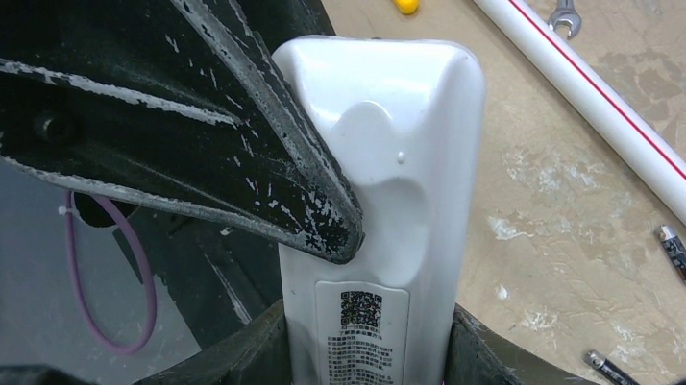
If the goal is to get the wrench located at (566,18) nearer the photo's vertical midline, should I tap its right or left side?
right
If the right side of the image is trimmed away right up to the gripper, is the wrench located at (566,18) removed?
yes
